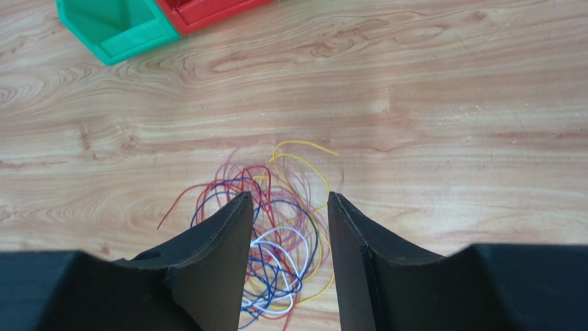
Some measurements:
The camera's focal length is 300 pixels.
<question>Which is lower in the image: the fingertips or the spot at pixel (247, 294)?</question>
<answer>The spot at pixel (247, 294).</answer>
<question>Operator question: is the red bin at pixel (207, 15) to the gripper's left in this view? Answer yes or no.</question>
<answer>Yes.</answer>
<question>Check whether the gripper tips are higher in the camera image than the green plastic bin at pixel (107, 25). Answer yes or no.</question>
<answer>No.</answer>
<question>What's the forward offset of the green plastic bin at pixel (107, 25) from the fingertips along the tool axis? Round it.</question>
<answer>About 30 centimeters.</answer>
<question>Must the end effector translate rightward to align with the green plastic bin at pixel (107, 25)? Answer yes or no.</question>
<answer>No.</answer>
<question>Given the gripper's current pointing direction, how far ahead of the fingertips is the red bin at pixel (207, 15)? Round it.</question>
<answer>About 25 centimeters.</answer>
